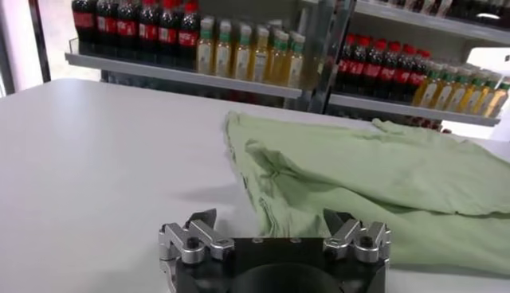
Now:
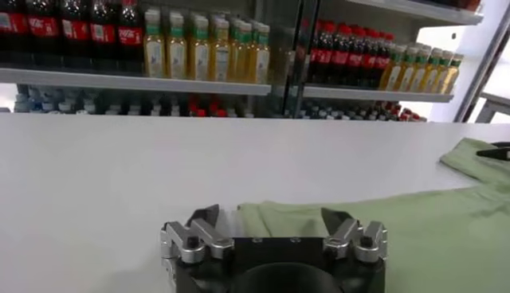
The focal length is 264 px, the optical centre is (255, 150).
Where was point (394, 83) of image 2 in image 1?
[429, 101]
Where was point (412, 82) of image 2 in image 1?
[449, 101]
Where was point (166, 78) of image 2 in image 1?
[211, 75]
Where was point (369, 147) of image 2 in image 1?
[347, 135]
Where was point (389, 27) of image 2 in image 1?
[436, 46]
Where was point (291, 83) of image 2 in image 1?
[320, 90]
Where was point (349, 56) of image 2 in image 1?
[381, 70]
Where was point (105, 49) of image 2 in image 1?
[167, 48]
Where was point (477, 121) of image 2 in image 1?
out of view
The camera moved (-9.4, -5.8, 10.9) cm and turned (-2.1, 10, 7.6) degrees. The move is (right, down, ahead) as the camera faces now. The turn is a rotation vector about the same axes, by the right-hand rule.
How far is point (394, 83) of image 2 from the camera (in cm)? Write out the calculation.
Match in image 1: (429, 101)
Lens distortion: small
With the camera's turn undone = (429, 101) rotated by (2.1, -10, -7.6) degrees = (363, 78)
Shift in x = 363 - 394 = -31 px
Pixels from centre = 363 - 255 = 108 px
Depth = (focal length * move right - pixels from centre * move ahead) / shift = (264 * (-9.4) - 108 * 10.9) / (-31) = (-2481.6 - 1177.2) / (-31) = -3658.8 / (-31) = 118.0 cm
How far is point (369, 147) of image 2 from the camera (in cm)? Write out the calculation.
Match in image 1: (347, 135)
Lens distortion: small
With the camera's turn undone = (347, 135) rotated by (2.1, -10, -7.6) degrees = (295, 118)
Shift in x = 295 - 369 = -74 px
Pixels from centre = 295 - 255 = 40 px
Depth = (focal length * move right - pixels from centre * move ahead) / shift = (264 * (-9.4) - 40 * 10.9) / (-74) = (-2481.6 - 436) / (-74) = -2917.6 / (-74) = 39.4 cm
